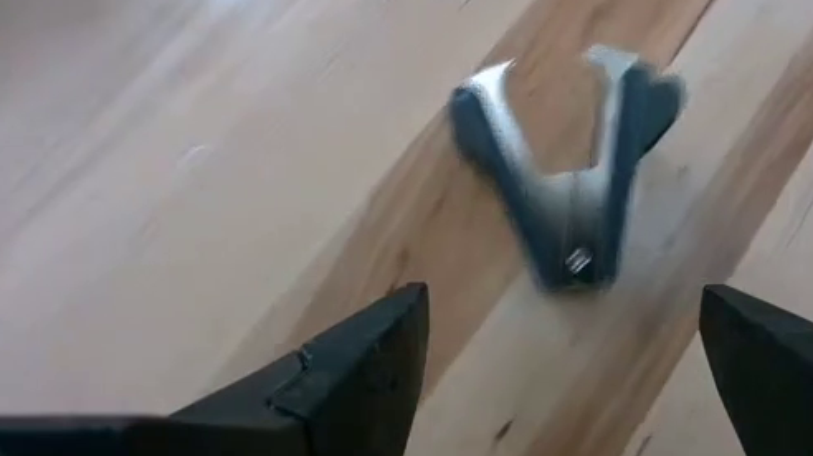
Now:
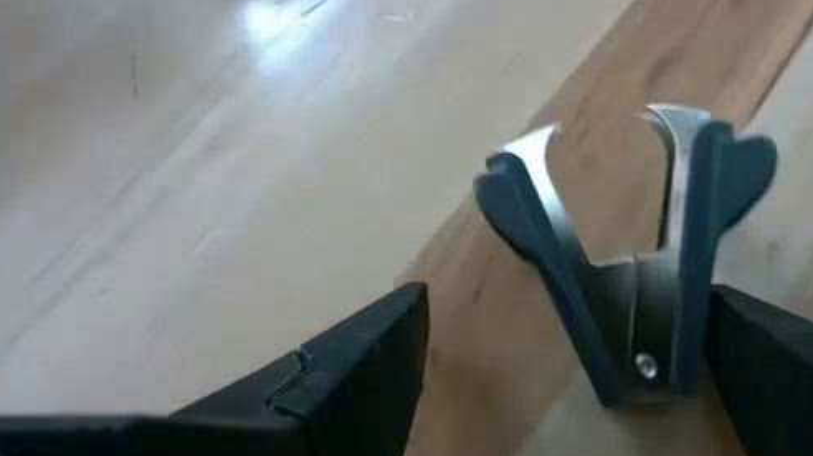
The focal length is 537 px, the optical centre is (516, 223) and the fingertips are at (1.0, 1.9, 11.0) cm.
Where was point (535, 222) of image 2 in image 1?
[494, 144]
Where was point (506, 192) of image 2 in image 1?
[470, 117]
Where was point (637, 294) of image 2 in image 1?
[573, 202]
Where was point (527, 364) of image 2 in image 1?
[482, 263]
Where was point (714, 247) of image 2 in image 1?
[635, 165]
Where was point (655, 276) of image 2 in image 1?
[588, 188]
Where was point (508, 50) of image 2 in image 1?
out of view
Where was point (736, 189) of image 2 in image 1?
[653, 119]
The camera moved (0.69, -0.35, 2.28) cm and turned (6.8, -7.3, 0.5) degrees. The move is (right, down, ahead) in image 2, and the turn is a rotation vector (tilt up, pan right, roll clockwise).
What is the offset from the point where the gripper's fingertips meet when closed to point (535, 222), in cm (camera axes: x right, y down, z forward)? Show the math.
Match in image 1: (494, 144)
Lens distortion: small
With the camera's turn undone = (494, 144) rotated by (-6.8, 7.3, -0.5) degrees = (562, 208)
Shift in x = 562 − 535 = 27 px
Pixels from centre = 562 − 516 = 46 px
Depth = (focal length × move right − pixels from centre × move ahead) / shift = (537 × 0.69 − 46 × 2.28) / 27 = (370.53 − 104.88) / 27 = 265.65 / 27 = 9.8 cm
Right of the camera = (x − centre x) × depth / focal length = (535 − 516) × 9.8 / 537 = 0.3 cm
Down from the camera = (y − centre y) × depth / focal length = (222 − 223) × 9.8 / 537 = 0.0 cm
Offset = (right, down, depth) − fingertips = (0.3, 0.0, 9.8) − (1.0, 1.9, 11.0) = (-0.7, -1.9, -1.2) cm
Between the fingers? no
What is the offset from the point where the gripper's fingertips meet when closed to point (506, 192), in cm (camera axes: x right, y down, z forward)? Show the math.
Match in image 1: (470, 117)
Lens distortion: small
With the camera's turn undone = (470, 117) rotated by (-6.8, 7.3, -0.5) degrees = (538, 182)
Shift in x = 538 − 506 = 32 px
Pixels from centre = 538 − 516 = 22 px
Depth = (focal length × move right − pixels from centre × move ahead) / shift = (537 × 0.69 − 22 × 2.28) / 32 = (370.53 − 50.16) / 32 = 320.37 / 32 = 10.0 cm
Right of the camera = (x − centre x) × depth / focal length = (506 − 516) × 10.0 / 537 = -0.2 cm
Down from the camera = (y − centre y) × depth / focal length = (192 − 223) × 10.0 / 537 = -0.6 cm
Offset = (right, down, depth) − fingertips = (-0.2, -0.6, 10.0) − (1.0, 1.9, 11.0) = (-1.2, -2.5, -1.0) cm
Between the fingers? no
